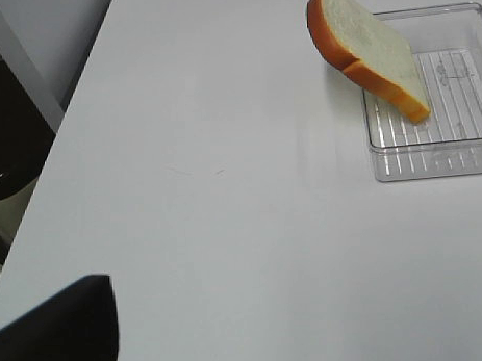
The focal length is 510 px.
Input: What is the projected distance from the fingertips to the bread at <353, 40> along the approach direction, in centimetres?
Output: Still 35.2 centimetres.
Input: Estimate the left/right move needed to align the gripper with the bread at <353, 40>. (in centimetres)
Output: 4.4 centimetres right or so.
